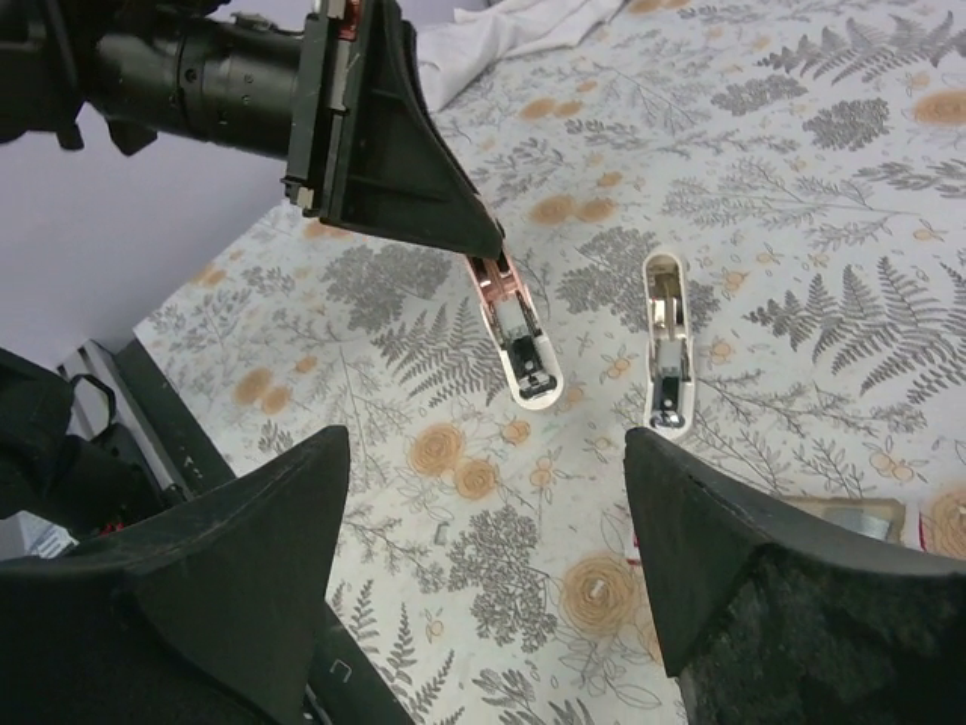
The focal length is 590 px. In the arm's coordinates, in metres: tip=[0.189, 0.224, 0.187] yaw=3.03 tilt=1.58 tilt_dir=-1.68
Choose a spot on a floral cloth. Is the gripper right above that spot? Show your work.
Floral cloth: pixel (770, 139)
Going straight down, the gripper lands at: (638, 640)
Gap right in the picture ~ 0.160 m
Gap up in the picture ~ 0.352 m
Picture right, in the arm's axes = (cos(yaw), sin(yaw)) = (cos(3.03), sin(3.03)) = (-0.994, 0.111)
Picture up, in the arm's axes = (-sin(yaw), cos(yaw)) = (-0.111, -0.994)
Move = gap right * picture right + gap up * picture up = 0.160 * (-0.994, 0.111) + 0.352 * (-0.111, -0.994) = (-0.198, -0.332) m
Goal = tip + move = (0.189, 0.224) + (-0.198, -0.332) = (-0.009, -0.108) m
Distance to move = sqrt((-0.198)**2 + (-0.332)**2) = 0.387 m
Lined up (within 0.02 m)? 0.387 >= 0.02, so no
